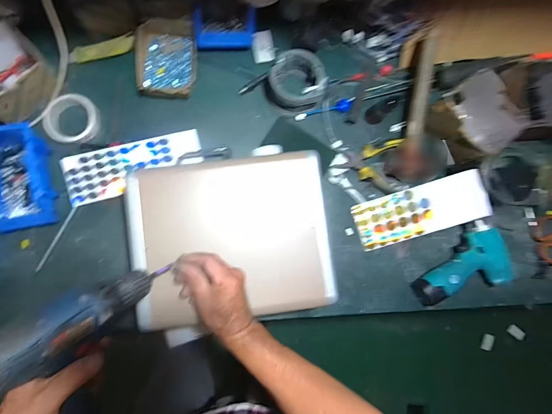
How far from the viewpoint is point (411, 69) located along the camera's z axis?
71.8 cm

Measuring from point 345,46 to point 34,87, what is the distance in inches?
24.79

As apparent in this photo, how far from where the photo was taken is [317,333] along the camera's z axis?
169.9 centimetres

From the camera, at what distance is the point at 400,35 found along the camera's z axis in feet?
2.236

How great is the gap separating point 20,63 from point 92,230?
35.6 centimetres

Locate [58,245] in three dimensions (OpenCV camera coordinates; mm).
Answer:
(-431, 75, 603)

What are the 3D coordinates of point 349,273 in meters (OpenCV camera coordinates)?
(0.149, 0.139, 0.694)

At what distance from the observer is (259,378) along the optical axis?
410 millimetres

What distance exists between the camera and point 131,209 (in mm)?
491

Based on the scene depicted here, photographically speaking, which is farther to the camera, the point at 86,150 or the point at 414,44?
the point at 414,44

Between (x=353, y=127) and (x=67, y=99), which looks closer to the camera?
(x=67, y=99)

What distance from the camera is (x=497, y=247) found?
0.703 m

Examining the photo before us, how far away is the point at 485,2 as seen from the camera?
2.125ft

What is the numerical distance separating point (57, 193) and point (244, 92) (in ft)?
1.401

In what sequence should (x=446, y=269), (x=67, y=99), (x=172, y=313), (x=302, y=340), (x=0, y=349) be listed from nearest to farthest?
(x=0, y=349)
(x=172, y=313)
(x=67, y=99)
(x=446, y=269)
(x=302, y=340)

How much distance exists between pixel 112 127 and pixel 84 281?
1.038 ft

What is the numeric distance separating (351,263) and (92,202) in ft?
1.777

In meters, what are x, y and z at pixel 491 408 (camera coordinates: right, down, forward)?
(1.096, 1.037, 1.797)

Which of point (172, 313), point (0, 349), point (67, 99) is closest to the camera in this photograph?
point (0, 349)

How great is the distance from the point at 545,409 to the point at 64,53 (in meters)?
2.415

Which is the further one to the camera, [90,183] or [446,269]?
[446,269]

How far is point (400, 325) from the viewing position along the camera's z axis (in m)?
1.566

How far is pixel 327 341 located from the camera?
5.551ft
